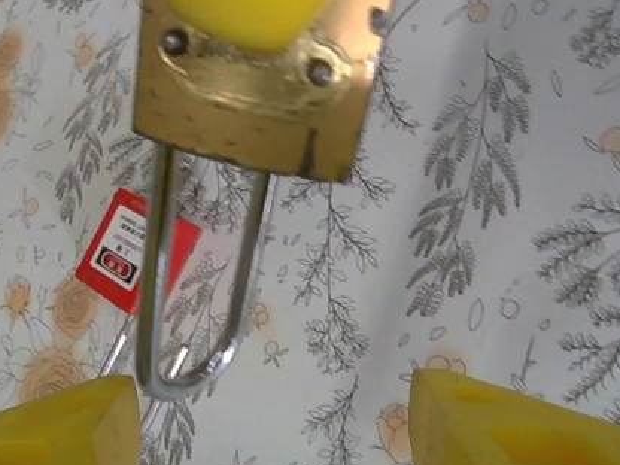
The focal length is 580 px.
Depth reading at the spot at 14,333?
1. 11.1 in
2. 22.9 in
1

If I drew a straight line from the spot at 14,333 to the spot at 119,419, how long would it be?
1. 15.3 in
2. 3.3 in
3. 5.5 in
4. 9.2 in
4

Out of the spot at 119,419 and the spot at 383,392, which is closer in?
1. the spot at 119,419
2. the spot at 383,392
1

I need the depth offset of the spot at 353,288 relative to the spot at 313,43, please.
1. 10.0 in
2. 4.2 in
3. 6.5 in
3

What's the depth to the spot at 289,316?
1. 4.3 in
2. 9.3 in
2

